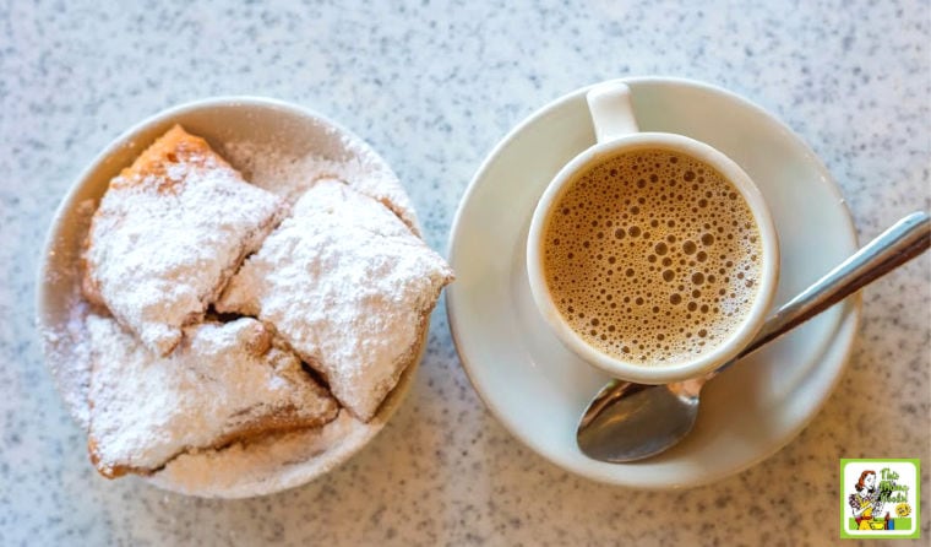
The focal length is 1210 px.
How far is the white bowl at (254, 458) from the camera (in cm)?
44.3
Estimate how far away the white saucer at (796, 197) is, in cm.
43.1
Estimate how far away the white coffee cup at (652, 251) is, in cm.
40.3
